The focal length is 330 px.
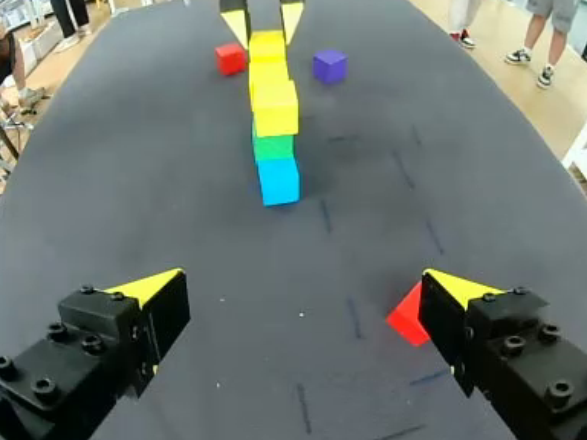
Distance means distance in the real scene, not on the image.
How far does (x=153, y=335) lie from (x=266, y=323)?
0.460 ft

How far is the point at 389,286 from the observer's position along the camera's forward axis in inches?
8.88

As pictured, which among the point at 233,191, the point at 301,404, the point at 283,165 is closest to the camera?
the point at 301,404

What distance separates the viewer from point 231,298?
22.8 cm

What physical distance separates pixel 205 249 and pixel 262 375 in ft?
0.349

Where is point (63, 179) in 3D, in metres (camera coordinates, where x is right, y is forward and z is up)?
(-0.262, 0.298, 0.033)

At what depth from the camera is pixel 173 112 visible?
0.349 metres

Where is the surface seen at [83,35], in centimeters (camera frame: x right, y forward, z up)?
(-217.5, 233.9, 170.3)

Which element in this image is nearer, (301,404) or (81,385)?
(81,385)

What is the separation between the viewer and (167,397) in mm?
186

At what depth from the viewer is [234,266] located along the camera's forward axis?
24.2cm

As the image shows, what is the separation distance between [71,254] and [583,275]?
0.466 metres

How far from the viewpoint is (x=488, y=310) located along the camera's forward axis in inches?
2.53

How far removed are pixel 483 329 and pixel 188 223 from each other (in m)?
0.241

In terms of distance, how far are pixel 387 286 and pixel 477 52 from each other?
2.315 meters

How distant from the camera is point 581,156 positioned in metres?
1.059

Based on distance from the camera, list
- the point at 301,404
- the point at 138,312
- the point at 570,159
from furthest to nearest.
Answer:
1. the point at 570,159
2. the point at 301,404
3. the point at 138,312

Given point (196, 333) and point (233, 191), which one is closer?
point (196, 333)

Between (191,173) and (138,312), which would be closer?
(138,312)

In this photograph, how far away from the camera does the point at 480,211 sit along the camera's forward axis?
0.254 meters

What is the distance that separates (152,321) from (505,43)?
112.86 inches

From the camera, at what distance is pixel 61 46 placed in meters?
2.274

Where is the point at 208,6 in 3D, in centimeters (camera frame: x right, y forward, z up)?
(-18.8, 55.2, 43.5)
